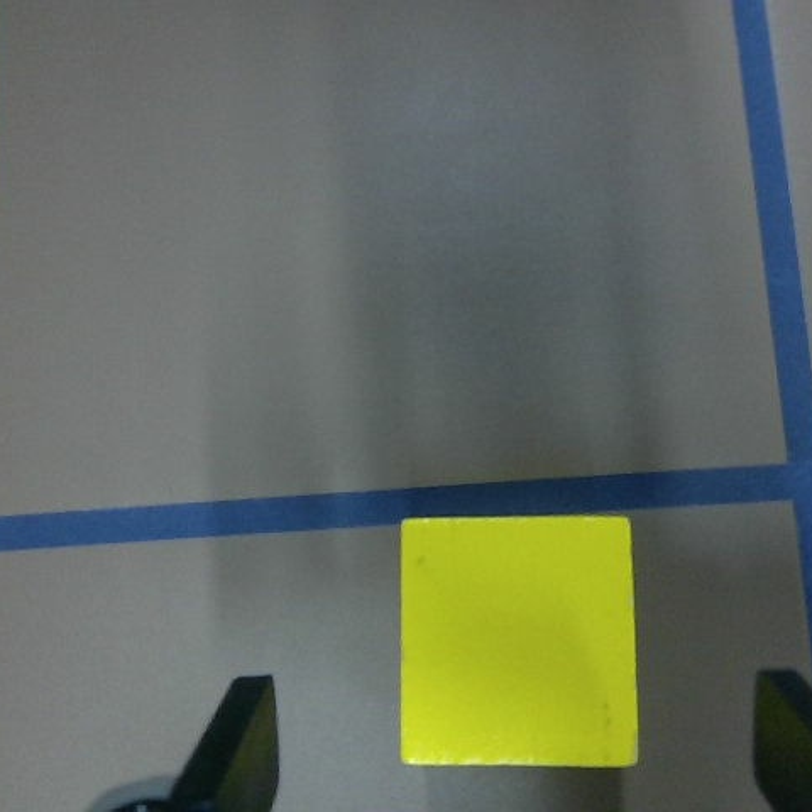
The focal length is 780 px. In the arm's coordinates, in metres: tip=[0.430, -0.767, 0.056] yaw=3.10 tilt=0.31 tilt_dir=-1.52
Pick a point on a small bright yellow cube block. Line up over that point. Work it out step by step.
Small bright yellow cube block: pixel (516, 640)
Going straight down, the gripper lands at: (509, 686)
Offset right in the picture ≈ 0.002 m
Offset up in the picture ≈ 0.009 m
Picture right, in the arm's axes = (cos(yaw), sin(yaw)) = (cos(3.10), sin(3.10)) = (-0.999, 0.042)
Picture up, in the arm's axes = (-sin(yaw), cos(yaw)) = (-0.042, -0.999)
Move = offset right × picture right + offset up × picture up = 0.002 × (-0.999, 0.042) + 0.009 × (-0.042, -0.999) = (-0.002, -0.009) m
New position = tip + move = (0.430, -0.767) + (-0.002, -0.009) = (0.428, -0.776) m
Length of the move = √((-0.002)² + (-0.009)²) = 0.009 m
Lined up before the move (within 0.02 m)? 0.009 < 0.02, so yes
